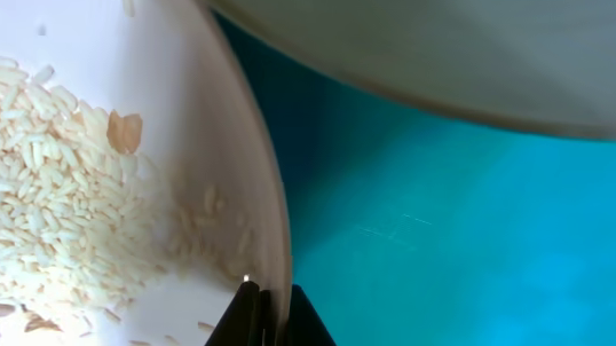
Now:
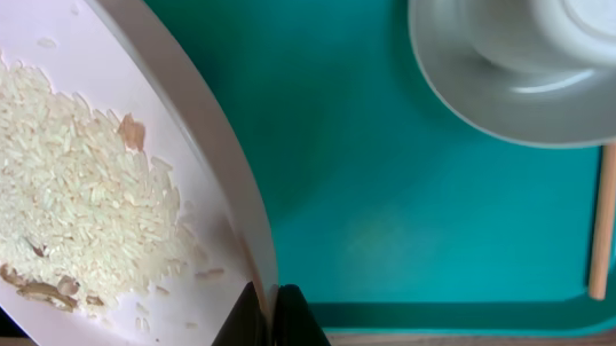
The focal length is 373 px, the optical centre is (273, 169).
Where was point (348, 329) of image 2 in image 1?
out of view
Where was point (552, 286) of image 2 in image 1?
out of view
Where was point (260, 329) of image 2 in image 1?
on the gripper
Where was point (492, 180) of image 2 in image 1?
[493, 204]
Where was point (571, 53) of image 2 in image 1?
out of view
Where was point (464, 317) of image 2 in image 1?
out of view
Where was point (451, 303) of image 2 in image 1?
out of view
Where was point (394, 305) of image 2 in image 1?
out of view
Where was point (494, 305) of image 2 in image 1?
out of view
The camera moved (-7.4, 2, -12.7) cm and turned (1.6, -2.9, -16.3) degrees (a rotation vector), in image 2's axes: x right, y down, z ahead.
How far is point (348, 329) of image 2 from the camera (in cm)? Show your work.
Match in image 1: out of view, so can't triangulate
Depth by eye ≈ 25.5 cm
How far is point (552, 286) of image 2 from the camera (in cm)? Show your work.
Match in image 1: out of view, so can't triangulate
Depth by eye ≈ 22.6 cm
